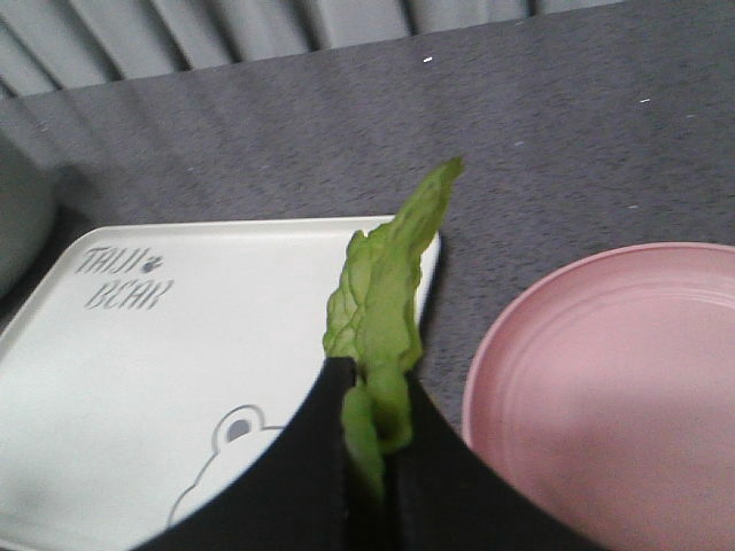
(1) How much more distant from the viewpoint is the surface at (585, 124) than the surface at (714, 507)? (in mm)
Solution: 192 millimetres
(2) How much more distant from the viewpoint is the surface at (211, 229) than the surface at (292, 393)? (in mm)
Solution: 134 millimetres
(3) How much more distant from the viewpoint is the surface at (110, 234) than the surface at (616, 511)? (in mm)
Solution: 289 millimetres
